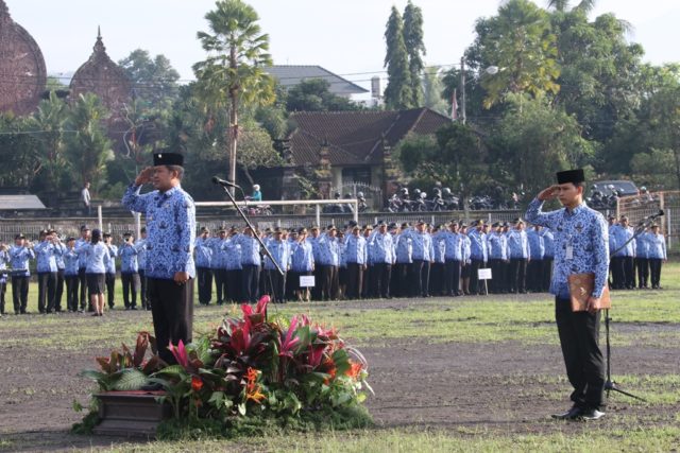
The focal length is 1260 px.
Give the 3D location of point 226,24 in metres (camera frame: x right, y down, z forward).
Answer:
(-5.10, -9.11, 56.75)

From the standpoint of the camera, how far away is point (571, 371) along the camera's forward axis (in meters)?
11.1

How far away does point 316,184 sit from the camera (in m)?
64.1

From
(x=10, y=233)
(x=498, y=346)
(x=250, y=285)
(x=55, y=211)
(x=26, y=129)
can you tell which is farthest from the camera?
(x=26, y=129)

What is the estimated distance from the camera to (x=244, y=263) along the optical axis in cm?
3050

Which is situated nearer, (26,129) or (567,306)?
(567,306)

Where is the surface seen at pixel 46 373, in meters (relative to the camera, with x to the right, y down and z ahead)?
(-3.67, 1.84, 15.70)

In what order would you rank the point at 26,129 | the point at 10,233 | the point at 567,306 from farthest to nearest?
the point at 26,129, the point at 10,233, the point at 567,306

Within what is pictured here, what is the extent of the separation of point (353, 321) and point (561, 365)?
8452 millimetres

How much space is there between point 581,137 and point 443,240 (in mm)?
32521

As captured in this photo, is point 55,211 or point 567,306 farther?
point 55,211

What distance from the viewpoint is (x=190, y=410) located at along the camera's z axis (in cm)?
1008

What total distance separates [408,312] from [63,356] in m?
9.63

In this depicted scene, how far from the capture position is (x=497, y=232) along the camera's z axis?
3416cm

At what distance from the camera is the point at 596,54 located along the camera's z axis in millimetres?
70938

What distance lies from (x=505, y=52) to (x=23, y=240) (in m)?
37.2

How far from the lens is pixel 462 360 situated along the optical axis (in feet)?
52.7

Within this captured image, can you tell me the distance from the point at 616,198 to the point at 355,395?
3555cm

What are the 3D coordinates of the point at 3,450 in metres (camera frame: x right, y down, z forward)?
(-2.60, 1.73, 9.73)

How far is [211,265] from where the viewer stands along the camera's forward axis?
31281mm

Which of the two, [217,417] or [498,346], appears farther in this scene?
[498,346]

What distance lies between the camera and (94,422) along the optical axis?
10.5m

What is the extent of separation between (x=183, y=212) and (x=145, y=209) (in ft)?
1.52
